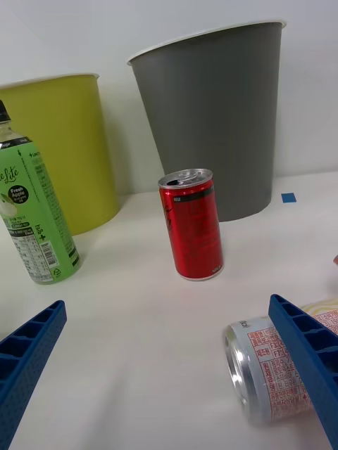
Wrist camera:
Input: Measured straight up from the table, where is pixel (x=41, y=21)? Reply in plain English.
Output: It's 32.9 centimeters up.
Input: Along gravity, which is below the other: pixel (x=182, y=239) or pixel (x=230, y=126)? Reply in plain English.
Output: It's pixel (x=182, y=239).
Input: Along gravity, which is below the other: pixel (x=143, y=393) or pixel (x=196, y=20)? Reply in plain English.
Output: Pixel (x=143, y=393) is lower.
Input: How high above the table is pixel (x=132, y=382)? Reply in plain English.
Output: It's 0.0 centimeters up.
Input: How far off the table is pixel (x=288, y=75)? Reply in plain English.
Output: Its height is 16.9 centimeters.
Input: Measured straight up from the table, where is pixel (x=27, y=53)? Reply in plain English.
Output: It's 29.2 centimeters up.
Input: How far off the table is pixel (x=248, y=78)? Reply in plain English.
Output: It's 17.7 centimeters up.
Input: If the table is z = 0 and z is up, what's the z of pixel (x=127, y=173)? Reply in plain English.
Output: Its height is 4.7 centimeters.
